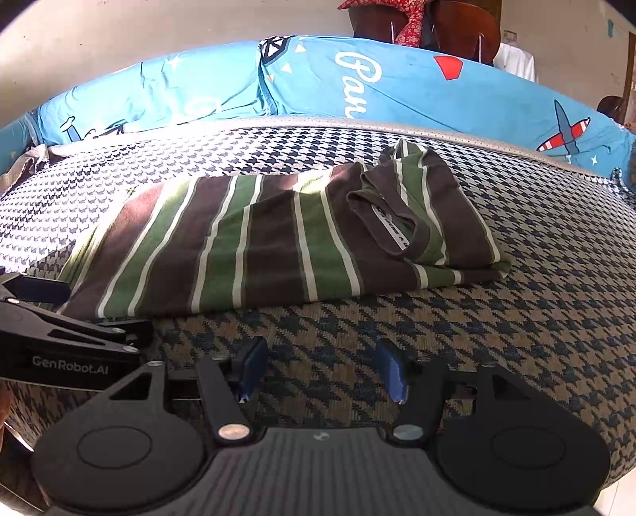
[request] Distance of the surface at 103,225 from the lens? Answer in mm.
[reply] The depth is 236 mm.
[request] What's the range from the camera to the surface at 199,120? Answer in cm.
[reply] 47.0 cm, roughly.
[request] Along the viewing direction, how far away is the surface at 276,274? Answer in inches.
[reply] Approximately 7.8 in.
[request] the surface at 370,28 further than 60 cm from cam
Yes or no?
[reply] Yes
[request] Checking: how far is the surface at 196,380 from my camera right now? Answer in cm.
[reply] That's 8.0 cm.
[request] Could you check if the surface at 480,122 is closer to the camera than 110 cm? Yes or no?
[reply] Yes
